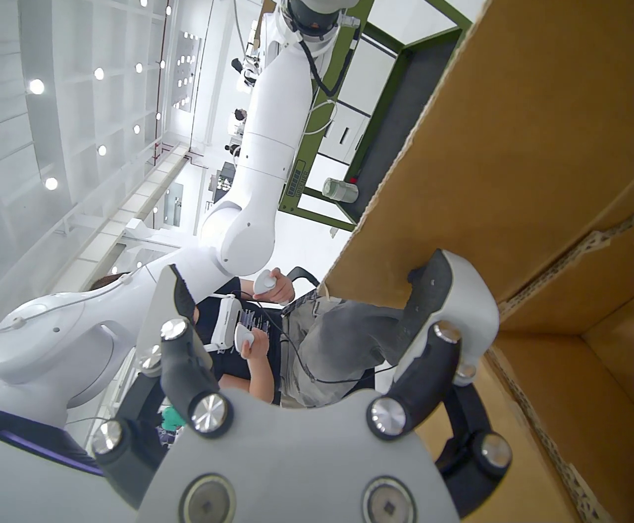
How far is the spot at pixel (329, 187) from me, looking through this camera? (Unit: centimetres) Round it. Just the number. 99
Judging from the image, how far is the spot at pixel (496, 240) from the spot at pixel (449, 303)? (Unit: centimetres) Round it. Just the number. 6
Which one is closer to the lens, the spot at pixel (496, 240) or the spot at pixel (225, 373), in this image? spot at pixel (496, 240)
